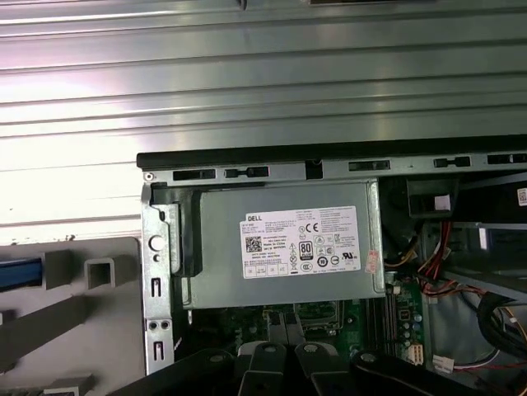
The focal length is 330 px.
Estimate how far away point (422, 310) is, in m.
0.357
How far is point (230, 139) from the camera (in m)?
0.377
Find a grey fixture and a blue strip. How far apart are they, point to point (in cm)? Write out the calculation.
Grey fixture: pixel (91, 297), depth: about 36.0 cm
Blue strip: pixel (17, 271), depth: about 29.3 cm
Offset across the image: about 5.4 cm
Depth offset = 36.0 - 29.3 = 6.7 cm
Straight-line distance = sqrt(offset across the image^2 + depth offset^2) = sqrt(5.4^2 + 6.7^2) = 8.6 cm
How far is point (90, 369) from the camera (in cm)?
35.6
